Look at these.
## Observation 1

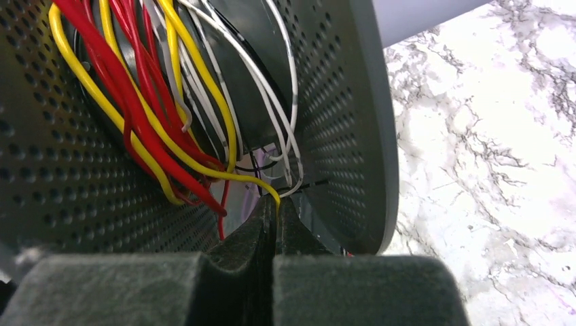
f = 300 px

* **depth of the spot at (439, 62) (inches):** 20.9
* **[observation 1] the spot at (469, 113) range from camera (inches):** 16.9
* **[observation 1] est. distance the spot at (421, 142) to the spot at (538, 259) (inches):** 8.1
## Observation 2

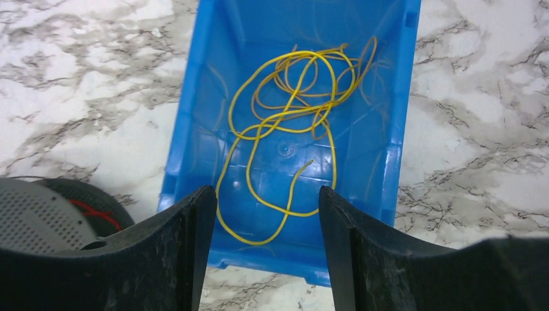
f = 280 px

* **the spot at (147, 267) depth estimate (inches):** 2.8
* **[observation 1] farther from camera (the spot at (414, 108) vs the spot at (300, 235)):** spot at (414, 108)
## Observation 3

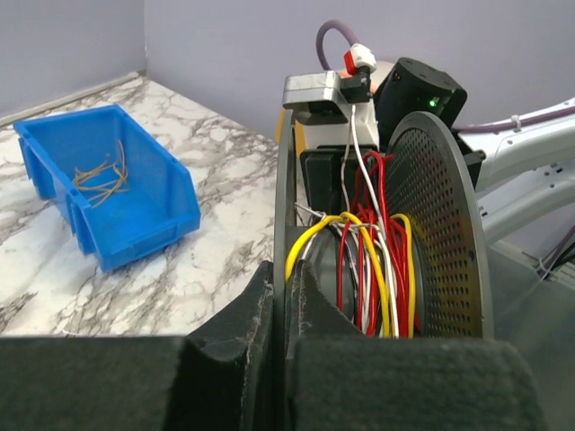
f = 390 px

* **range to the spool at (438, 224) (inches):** 6.0
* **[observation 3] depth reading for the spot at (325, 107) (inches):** 11.0
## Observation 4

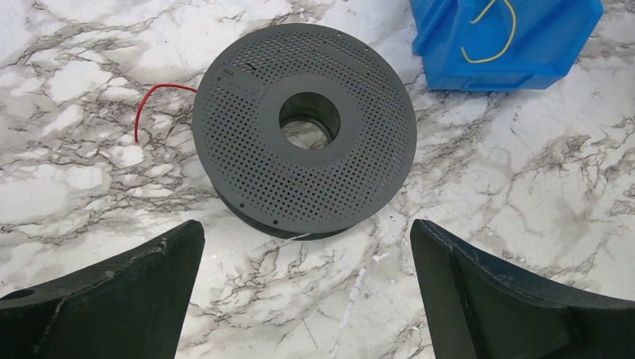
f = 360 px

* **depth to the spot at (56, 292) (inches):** 3.0
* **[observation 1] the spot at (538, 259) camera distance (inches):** 11.1
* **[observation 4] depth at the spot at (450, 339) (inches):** 4.2
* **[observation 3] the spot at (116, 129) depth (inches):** 25.9
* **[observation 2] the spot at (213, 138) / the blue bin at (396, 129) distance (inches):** 5.9
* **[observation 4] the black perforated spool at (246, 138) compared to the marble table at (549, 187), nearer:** black perforated spool
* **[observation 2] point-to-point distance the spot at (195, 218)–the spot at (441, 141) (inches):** 10.9
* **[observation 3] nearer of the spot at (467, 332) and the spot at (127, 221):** spot at (467, 332)
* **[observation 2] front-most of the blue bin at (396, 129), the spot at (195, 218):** spot at (195, 218)
